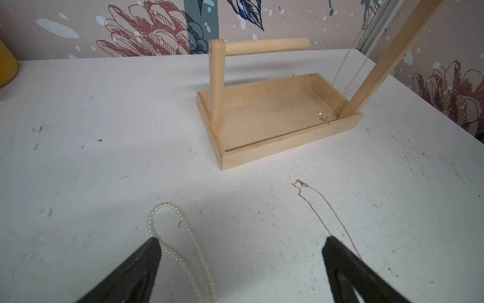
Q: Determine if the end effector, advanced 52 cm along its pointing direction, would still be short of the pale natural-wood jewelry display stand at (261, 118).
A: nope
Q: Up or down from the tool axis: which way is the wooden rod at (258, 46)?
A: In the gripper's own frame, pointing straight at the wooden rod at (258, 46) requires the gripper to move up.
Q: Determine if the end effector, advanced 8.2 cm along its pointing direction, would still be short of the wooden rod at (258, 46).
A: yep
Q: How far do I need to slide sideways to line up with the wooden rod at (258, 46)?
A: 2.1 cm to the right to line up with the wooden rod at (258, 46).
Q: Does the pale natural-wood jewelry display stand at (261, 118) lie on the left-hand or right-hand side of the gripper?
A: I'd say right.
